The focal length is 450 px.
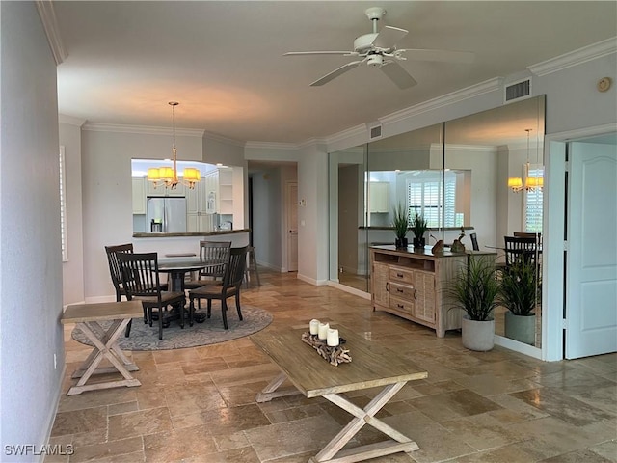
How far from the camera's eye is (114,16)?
3.02 m

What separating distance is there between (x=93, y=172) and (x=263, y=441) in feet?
17.7

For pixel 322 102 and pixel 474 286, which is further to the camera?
pixel 322 102

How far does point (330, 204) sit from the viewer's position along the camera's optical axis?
814cm

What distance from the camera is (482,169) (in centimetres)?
481

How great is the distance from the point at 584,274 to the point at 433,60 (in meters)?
2.59

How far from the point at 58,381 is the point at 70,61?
2.65m

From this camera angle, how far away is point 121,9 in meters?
2.90

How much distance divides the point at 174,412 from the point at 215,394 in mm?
384

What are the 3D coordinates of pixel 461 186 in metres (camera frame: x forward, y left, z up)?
(5.11, -1.74, 0.51)

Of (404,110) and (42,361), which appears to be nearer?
(42,361)

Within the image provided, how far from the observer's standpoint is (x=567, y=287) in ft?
13.4

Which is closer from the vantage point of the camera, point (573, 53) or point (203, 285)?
point (573, 53)

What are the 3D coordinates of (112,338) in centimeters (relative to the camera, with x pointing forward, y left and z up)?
(360, 157, -85)

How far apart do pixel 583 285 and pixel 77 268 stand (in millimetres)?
6163

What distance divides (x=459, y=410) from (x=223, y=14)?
3124mm

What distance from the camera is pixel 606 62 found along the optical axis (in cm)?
354

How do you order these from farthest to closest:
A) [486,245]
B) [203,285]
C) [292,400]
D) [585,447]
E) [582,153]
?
1. [203,285]
2. [486,245]
3. [582,153]
4. [292,400]
5. [585,447]

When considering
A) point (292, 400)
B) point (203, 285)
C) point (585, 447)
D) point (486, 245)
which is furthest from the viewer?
point (203, 285)

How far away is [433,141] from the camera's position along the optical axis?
5.45 meters

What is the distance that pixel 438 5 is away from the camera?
2.85 m

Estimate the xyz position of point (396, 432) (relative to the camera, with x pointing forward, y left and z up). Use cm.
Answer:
(259, -51, -116)

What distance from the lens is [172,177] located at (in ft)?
19.5
